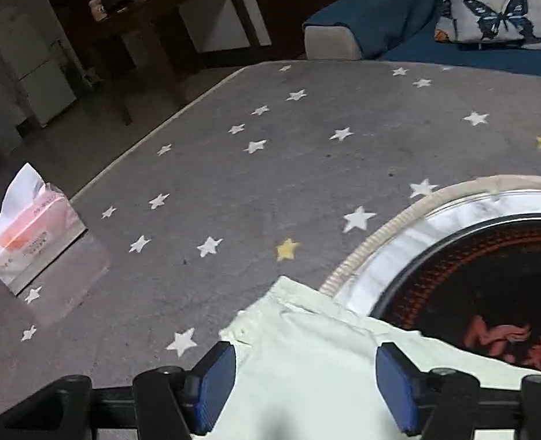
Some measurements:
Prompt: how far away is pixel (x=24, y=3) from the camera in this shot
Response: Roughly 150.9 inches

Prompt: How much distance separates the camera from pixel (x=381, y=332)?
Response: Roughly 9.8 inches

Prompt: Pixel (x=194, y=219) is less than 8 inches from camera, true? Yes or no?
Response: No

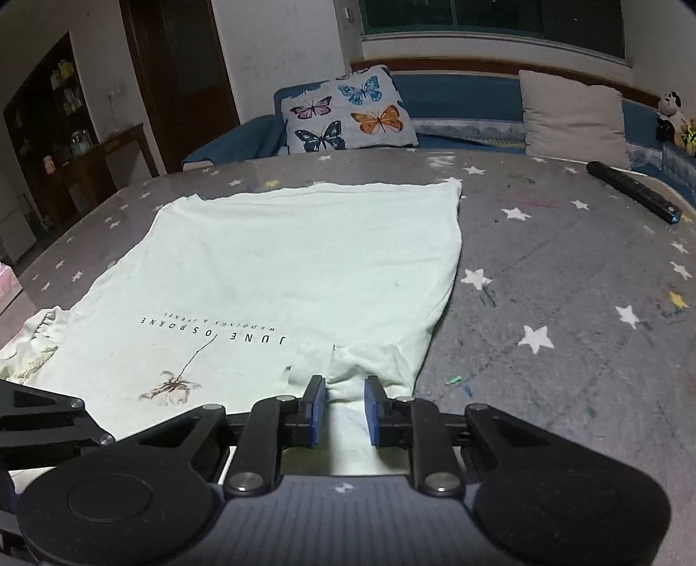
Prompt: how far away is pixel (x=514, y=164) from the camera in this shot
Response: Roughly 16.2 inches

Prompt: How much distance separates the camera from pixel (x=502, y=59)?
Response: Roughly 64.1 inches

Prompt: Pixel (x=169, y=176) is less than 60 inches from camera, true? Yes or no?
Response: Yes

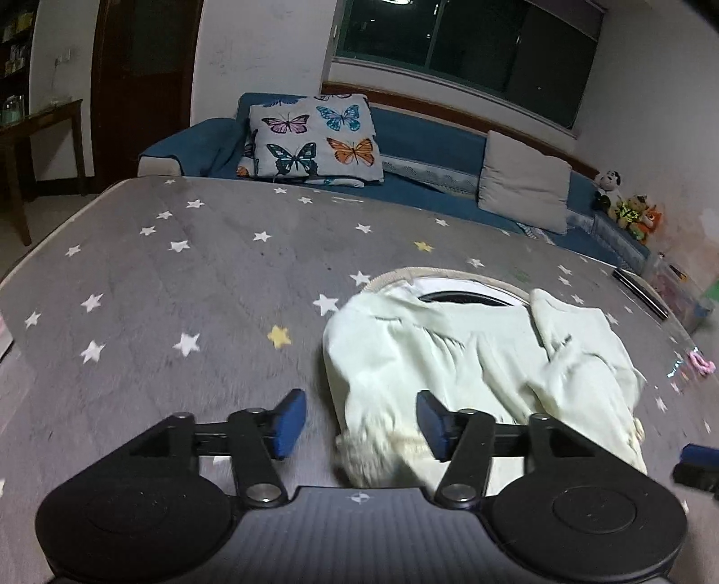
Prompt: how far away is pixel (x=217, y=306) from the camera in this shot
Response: Roughly 11.5 inches

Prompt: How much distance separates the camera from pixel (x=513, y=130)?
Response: Roughly 78.7 inches

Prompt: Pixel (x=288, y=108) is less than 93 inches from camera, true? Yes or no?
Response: Yes

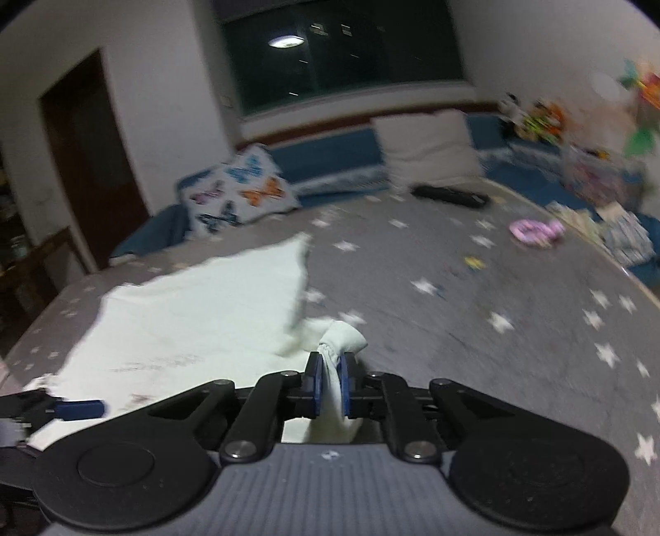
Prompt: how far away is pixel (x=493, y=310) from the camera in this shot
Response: Roughly 10.1 inches

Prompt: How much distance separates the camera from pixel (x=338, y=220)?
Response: Roughly 20.9 inches

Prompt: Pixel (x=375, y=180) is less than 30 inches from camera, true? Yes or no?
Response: No

